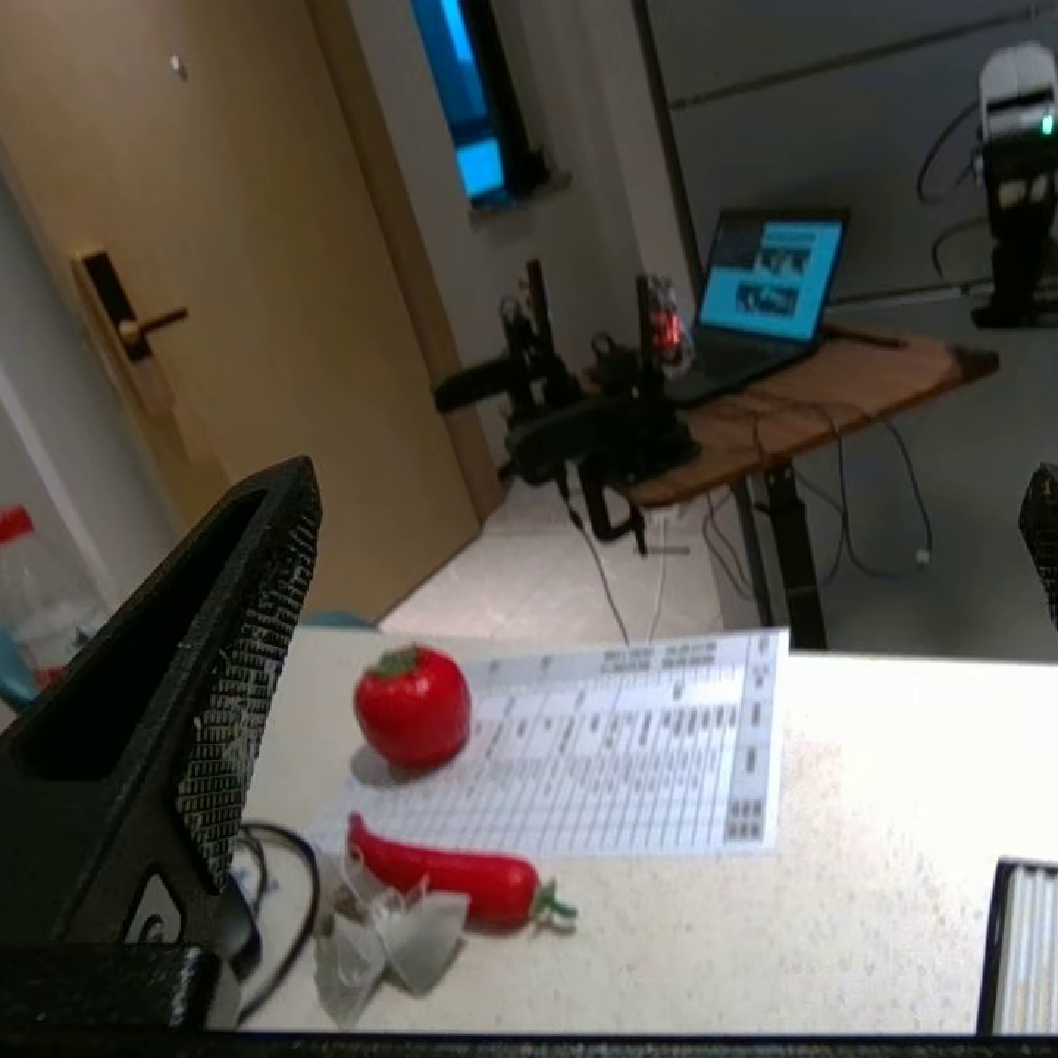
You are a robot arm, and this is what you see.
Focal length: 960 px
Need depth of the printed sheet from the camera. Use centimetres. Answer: 58.5 centimeters
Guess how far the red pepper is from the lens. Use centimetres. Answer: 49.4 centimeters
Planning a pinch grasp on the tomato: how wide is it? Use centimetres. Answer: 7.2 centimeters
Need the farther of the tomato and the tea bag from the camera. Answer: the tomato
